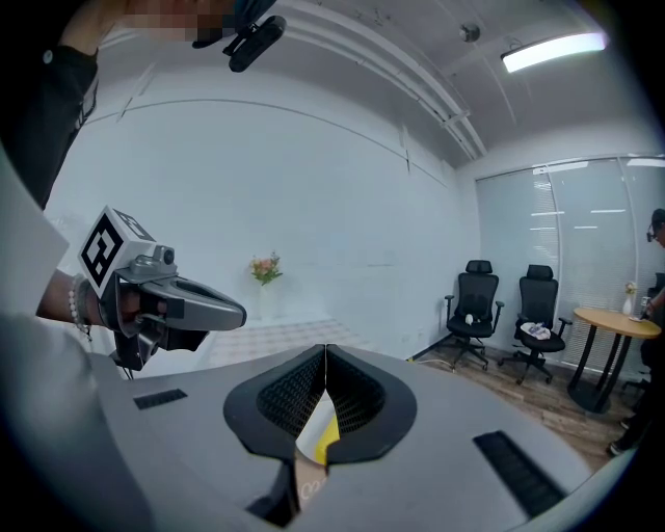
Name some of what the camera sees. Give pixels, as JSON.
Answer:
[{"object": "corn", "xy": [324, 436]}]

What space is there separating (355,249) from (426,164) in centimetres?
153.6

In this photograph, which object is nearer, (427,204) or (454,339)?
(427,204)

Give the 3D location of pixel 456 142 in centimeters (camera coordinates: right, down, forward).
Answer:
(204.5, -199.9, 172.4)

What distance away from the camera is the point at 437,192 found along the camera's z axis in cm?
159.4

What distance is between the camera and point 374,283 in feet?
3.857

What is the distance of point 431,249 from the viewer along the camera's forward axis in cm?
151.3

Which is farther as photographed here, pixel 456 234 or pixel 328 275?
pixel 456 234

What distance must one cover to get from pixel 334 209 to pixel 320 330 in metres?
0.753

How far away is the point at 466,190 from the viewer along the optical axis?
1780 millimetres

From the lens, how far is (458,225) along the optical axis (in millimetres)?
1840

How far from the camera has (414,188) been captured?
1.380 m

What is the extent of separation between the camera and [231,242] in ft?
2.492

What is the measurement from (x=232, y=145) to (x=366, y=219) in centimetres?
102.4

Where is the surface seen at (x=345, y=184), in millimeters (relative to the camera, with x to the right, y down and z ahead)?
(108, -585, 1044)

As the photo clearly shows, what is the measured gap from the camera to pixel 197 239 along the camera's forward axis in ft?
2.236

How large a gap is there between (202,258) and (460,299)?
2543 millimetres

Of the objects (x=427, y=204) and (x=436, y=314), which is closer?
(x=427, y=204)
